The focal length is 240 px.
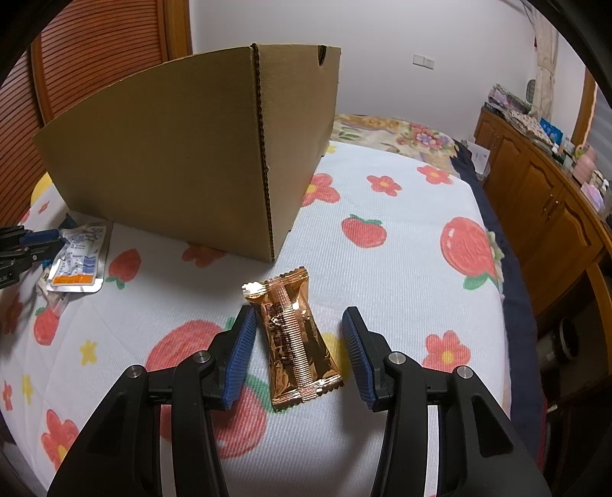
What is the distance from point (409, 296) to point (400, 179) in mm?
137

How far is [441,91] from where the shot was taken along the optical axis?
129.5 cm

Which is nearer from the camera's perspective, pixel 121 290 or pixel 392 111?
pixel 121 290

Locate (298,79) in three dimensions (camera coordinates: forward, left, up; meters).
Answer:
(0.099, 0.001, 0.092)

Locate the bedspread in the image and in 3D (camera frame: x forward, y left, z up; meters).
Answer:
(402,268), at (0.150, -0.069, -0.010)

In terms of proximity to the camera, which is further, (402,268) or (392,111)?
(392,111)

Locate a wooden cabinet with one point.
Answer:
[536, 199]

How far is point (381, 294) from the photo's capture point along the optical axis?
5.40 inches

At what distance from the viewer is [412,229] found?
173 millimetres

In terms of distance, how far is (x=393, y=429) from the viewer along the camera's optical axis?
45mm

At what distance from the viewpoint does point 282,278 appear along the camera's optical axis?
0.121 meters

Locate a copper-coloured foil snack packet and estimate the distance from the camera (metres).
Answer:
(295, 337), 0.106 metres

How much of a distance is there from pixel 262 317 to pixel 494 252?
685 mm

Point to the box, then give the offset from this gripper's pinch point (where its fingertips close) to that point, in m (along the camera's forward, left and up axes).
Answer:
[172,161], offset (-0.030, 0.065, 0.083)

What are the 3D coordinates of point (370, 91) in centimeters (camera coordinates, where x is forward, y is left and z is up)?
(150.7, -56.6, 130.6)

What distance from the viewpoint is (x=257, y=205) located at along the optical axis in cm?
11.3

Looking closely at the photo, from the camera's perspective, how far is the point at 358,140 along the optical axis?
2.894ft

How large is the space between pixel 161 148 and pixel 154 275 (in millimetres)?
90

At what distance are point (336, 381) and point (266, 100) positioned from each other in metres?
0.127

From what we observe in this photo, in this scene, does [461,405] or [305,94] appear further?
[305,94]

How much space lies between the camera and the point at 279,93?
0.085 metres
